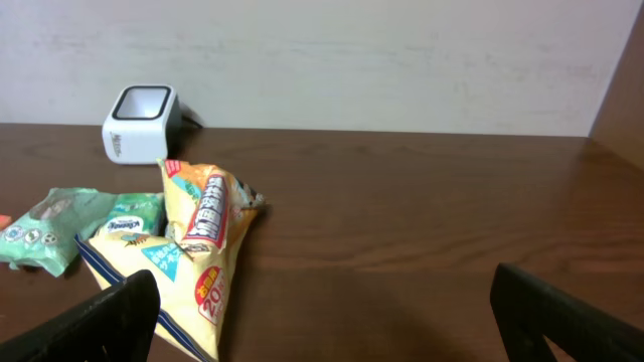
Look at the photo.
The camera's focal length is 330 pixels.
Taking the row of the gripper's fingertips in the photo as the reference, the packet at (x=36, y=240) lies above it.
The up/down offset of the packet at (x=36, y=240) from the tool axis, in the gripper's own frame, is 3.9 inches down.
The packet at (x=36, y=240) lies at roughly 11.4 inches from the camera.
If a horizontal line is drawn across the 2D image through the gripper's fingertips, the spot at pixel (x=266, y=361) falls below it.
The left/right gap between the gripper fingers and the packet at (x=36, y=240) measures 10.0 inches left.
